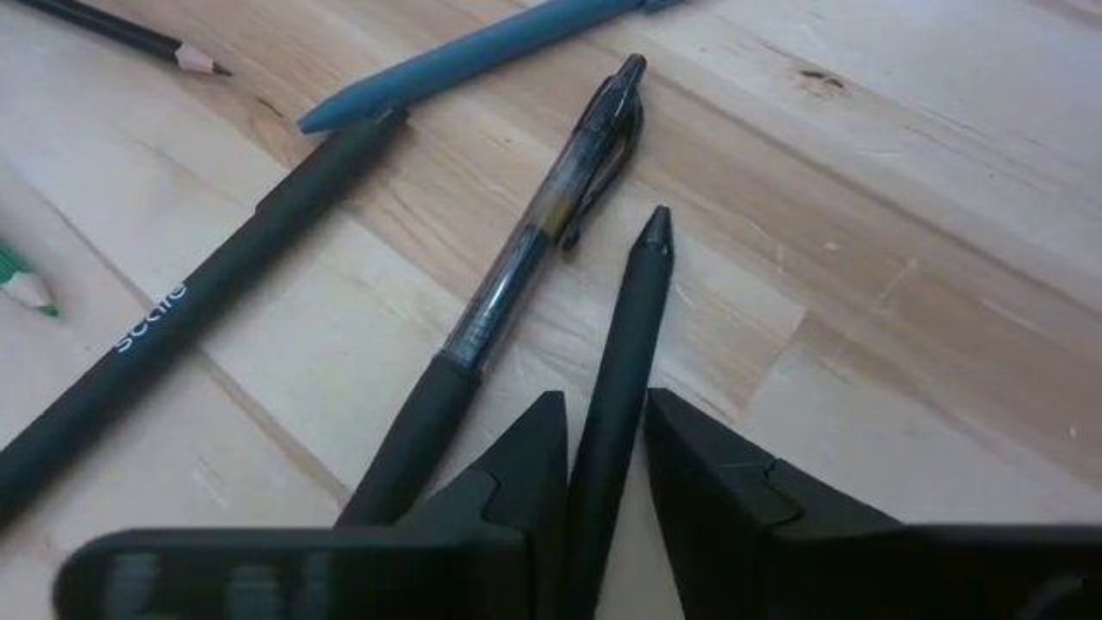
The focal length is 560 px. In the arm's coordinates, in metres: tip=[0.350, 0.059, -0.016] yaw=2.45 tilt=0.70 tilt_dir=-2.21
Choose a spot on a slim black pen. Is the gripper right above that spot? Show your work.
Slim black pen: pixel (632, 319)
Where the gripper would land: (607, 406)
Error right in the picture ≈ 0.005 m
Error up in the picture ≈ 0.017 m
Picture right, in the arm's axes = (cos(yaw), sin(yaw)) = (cos(2.45), sin(2.45)) = (-0.770, 0.638)
Picture up, in the arm's axes = (-sin(yaw), cos(yaw)) = (-0.638, -0.770)
Move = error right × picture right + error up × picture up = 0.005 × (-0.770, 0.638) + 0.017 × (-0.638, -0.770) = (-0.015, -0.010) m
Target = tip + move = (0.350, 0.059) + (-0.015, -0.010) = (0.335, 0.049) m
Length of the move = √((-0.015)² + (-0.010)²) = 0.018 m
Lined up (within 0.02 m)? 0.018 < 0.02, so yes
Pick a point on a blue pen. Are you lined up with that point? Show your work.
Blue pen: pixel (491, 47)
Where the gripper would land: (607, 406)
Error right in the picture ≈ -0.027 m
Error up in the picture ≈ 0.093 m
Picture right, in the arm's axes = (cos(yaw), sin(yaw)) = (cos(2.45), sin(2.45)) = (-0.770, 0.638)
Picture up, in the arm's axes = (-sin(yaw), cos(yaw)) = (-0.638, -0.770)
Move = error right × picture right + error up × picture up = -0.027 × (-0.770, 0.638) + 0.093 × (-0.638, -0.770) = (-0.039, -0.089) m
Target = tip + move = (0.350, 0.059) + (-0.039, -0.089) = (0.311, -0.030) m
Length of the move = √((-0.039)² + (-0.089)²) = 0.097 m
Lined up (within 0.02 m)? 0.097 ≥ 0.02, so no
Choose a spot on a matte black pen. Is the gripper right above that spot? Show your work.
Matte black pen: pixel (209, 298)
Where the gripper would land: (607, 406)
Error right in the picture ≈ -0.086 m
Error up in the picture ≈ 0.024 m
Picture right, in the arm's axes = (cos(yaw), sin(yaw)) = (cos(2.45), sin(2.45)) = (-0.770, 0.638)
Picture up, in the arm's axes = (-sin(yaw), cos(yaw)) = (-0.638, -0.770)
Move = error right × picture right + error up × picture up = -0.086 × (-0.770, 0.638) + 0.024 × (-0.638, -0.770) = (0.051, -0.073) m
Target = tip + move = (0.350, 0.059) + (0.051, -0.073) = (0.401, -0.014) m
Length of the move = √(0.051² + (-0.073)²) = 0.089 m
Lined up (within 0.02 m)? 0.089 ≥ 0.02, so no
